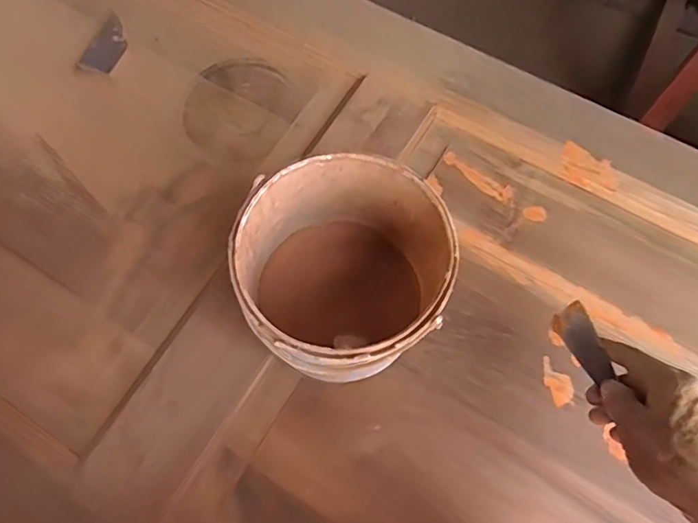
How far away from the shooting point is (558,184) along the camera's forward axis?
2.134ft

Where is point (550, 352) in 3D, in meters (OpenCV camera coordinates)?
(0.222, 0.100, 0.572)

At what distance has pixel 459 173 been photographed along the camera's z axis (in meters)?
0.648

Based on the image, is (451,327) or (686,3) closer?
(451,327)

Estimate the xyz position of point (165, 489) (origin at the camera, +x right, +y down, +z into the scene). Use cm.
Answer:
(-18.9, 23.4, 52.7)

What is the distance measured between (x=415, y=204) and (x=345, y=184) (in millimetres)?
75

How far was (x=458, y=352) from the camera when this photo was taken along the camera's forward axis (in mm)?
566

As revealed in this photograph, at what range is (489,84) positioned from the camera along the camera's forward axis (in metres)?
0.692

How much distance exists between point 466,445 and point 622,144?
41.5 centimetres

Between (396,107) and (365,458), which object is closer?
(365,458)

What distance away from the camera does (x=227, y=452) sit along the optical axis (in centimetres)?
54.4

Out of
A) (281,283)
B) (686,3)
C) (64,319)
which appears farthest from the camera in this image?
(686,3)

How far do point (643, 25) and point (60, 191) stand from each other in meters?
1.936

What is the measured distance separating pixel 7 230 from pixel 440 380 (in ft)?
1.854

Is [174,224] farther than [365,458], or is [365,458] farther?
[174,224]

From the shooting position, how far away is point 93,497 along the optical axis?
1.721 ft

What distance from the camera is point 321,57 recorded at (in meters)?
0.717

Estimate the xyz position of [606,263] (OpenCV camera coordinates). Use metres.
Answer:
(0.308, 0.003, 0.621)

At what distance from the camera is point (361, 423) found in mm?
554

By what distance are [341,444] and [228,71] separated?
1.691ft

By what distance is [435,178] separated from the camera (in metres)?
0.648

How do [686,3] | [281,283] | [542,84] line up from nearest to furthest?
[281,283], [542,84], [686,3]
